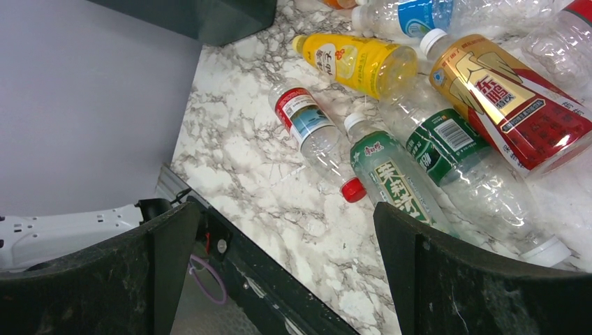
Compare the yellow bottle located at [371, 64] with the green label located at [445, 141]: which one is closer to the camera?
The green label
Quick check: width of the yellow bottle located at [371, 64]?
Approx. 6.0 centimeters
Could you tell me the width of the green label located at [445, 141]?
Approx. 5.9 centimeters
